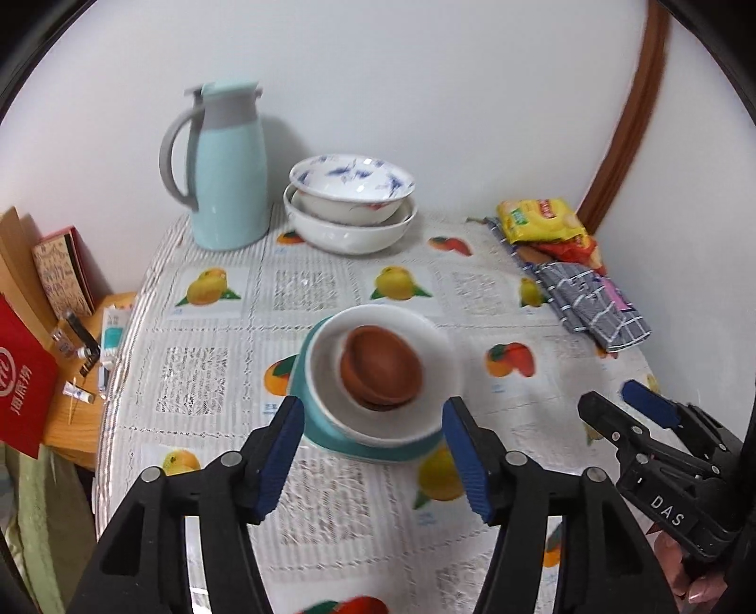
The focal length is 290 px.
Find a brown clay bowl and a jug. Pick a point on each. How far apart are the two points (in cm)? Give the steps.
Brown clay bowl: at (382, 371), depth ≈ 24.3 cm
Jug: at (227, 167), depth ≈ 28.7 cm
Difference across the image ≈ 30.3 cm
Depth difference = 28.7 - 24.3 = 4.4 cm
Distance = √(difference across the image² + depth difference²) = √(30.3² + 4.4²) = 30.6 cm
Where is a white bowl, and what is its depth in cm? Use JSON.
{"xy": [416, 421], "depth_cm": 21.0}
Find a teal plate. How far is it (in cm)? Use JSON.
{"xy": [319, 429], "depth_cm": 20.9}
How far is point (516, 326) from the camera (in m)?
0.39
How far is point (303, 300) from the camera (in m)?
0.34
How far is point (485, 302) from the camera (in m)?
0.40
